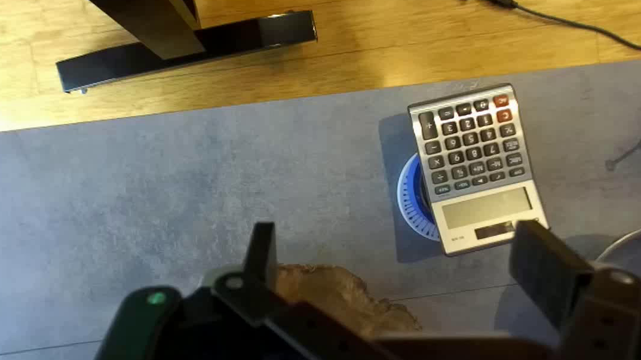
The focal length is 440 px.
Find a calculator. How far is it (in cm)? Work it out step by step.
Location: (468, 126)
Opposite edges: (458, 94), (495, 244)
Span in the image = √((495 − 458)² + (244 − 94)²) = 154 px
True span ≈ 14.4 cm
Distance = focal length × true span ÷ span in the image = 440 × 14.4 ÷ 154 = 41.1 cm
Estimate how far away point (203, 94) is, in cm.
121.9
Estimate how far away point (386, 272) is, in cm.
46.3
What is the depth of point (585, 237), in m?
0.470
